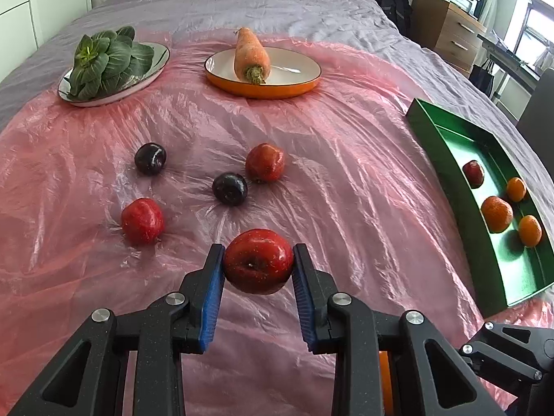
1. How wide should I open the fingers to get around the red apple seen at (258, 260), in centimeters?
2.9 cm
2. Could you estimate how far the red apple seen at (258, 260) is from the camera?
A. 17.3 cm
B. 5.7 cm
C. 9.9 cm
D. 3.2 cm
C. 9.9 cm
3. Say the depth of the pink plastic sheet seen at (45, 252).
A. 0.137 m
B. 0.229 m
A. 0.137 m
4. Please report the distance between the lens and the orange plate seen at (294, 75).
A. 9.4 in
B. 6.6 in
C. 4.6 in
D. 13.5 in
D. 13.5 in
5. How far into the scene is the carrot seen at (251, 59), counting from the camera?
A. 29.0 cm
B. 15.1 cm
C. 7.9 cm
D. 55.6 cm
A. 29.0 cm
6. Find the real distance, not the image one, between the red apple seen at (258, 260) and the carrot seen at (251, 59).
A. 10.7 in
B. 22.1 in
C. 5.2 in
A. 10.7 in
